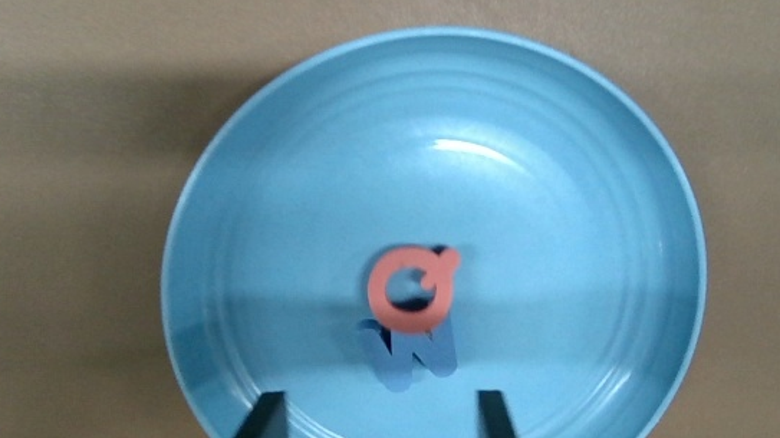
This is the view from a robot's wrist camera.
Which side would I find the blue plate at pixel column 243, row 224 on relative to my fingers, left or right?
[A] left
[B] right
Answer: [A] left
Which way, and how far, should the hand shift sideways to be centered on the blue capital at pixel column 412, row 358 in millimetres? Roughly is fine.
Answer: 9 mm right
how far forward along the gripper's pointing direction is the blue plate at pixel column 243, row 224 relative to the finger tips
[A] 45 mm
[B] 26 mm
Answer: [A] 45 mm
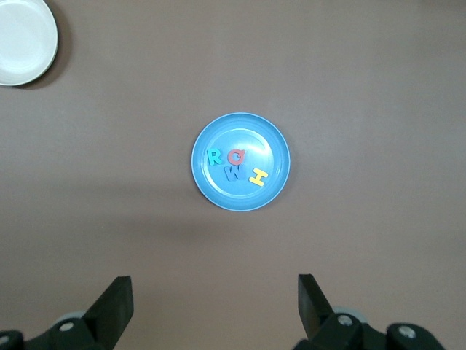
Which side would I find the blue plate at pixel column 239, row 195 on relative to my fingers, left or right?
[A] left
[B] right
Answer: [B] right
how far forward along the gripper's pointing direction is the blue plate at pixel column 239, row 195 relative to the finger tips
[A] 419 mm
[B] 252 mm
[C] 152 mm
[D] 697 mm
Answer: [A] 419 mm
